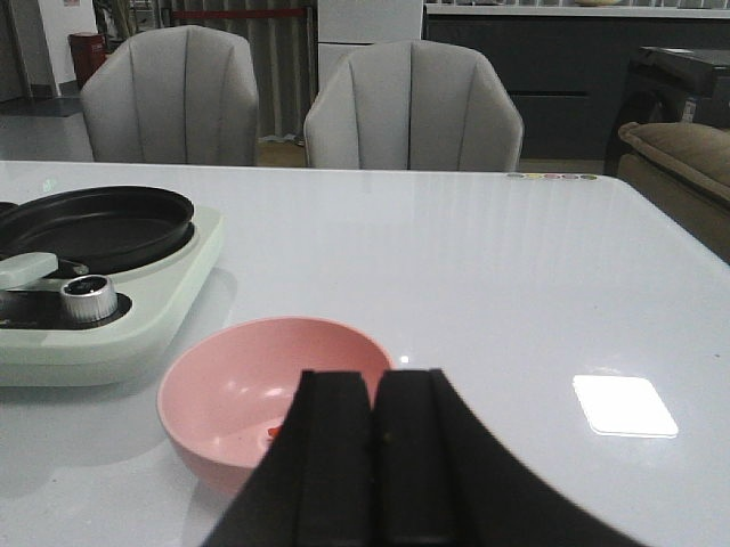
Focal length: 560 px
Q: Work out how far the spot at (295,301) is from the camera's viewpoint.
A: The spot at (295,301) appears at a camera distance of 532 mm.
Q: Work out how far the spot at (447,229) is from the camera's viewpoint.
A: The spot at (447,229) appears at a camera distance of 697 mm.
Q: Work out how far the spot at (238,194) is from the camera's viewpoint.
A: The spot at (238,194) appears at a camera distance of 801 mm.
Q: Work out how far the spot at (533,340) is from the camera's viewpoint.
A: The spot at (533,340) appears at a camera distance of 476 mm.
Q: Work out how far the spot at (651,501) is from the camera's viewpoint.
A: The spot at (651,501) appears at a camera distance of 325 mm.
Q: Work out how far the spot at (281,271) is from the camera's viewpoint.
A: The spot at (281,271) appears at a camera distance of 588 mm.
